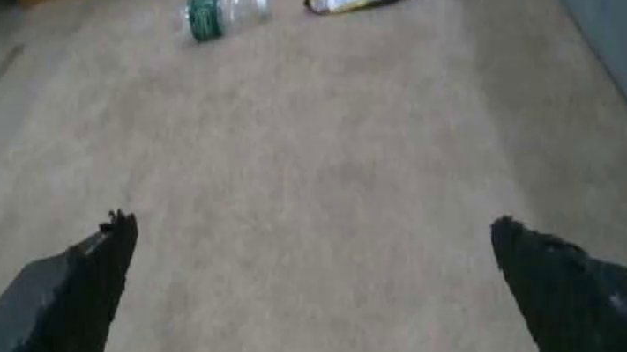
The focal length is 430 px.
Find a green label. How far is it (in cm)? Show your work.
Pixel: (205, 11)
Edge pixels: (188, 20), (221, 14)
Apparent size = sqrt((221 - 188)^2 + (20 - 14)^2) = 34 px
True size ≈ 6.0 cm
Depth = focal length * true size / apparent size = 430 * 6.0 / 34 = 75.9 cm
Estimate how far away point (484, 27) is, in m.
0.640
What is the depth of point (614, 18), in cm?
48.3
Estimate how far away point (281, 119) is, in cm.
62.1
